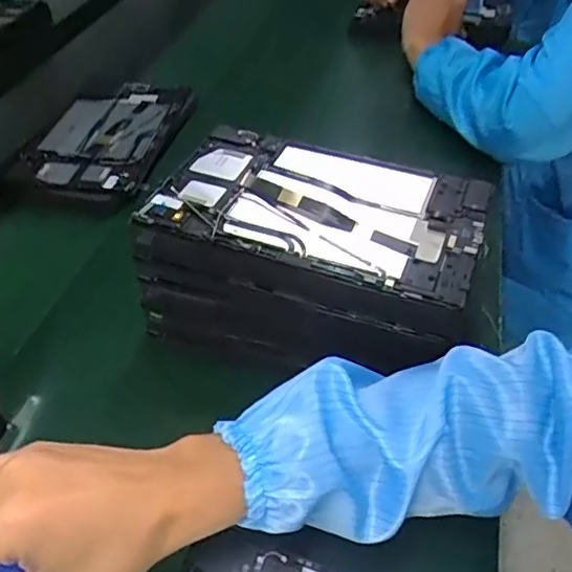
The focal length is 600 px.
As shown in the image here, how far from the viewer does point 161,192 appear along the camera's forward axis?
45.8 centimetres

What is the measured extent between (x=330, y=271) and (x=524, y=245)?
615mm

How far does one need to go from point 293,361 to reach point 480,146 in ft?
1.252

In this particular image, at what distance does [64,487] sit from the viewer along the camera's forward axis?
0.920ft

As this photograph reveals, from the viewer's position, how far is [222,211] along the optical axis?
446mm

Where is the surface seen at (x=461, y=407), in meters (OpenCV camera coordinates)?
(0.099, 0.068, 0.341)

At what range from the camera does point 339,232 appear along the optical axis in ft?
1.430

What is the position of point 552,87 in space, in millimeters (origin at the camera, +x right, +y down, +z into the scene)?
(281, -209, 636)

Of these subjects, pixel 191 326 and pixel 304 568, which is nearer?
pixel 304 568

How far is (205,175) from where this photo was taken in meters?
0.488

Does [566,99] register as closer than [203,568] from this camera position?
No

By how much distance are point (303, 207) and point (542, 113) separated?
1.142 feet

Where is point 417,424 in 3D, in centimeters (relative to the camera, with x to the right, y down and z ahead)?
(7.3, 7.8, 33.7)

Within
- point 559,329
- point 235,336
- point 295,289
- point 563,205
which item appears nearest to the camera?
point 295,289

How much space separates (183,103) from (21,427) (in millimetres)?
482

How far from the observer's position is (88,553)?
282 mm

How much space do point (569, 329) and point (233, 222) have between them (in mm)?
753

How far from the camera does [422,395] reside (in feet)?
1.158

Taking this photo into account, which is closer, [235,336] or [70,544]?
[70,544]

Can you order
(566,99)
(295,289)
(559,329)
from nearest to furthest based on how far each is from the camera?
(295,289), (566,99), (559,329)

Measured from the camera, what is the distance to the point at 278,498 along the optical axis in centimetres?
31.5

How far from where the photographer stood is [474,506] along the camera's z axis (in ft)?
1.170

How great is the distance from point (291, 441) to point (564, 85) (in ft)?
1.696
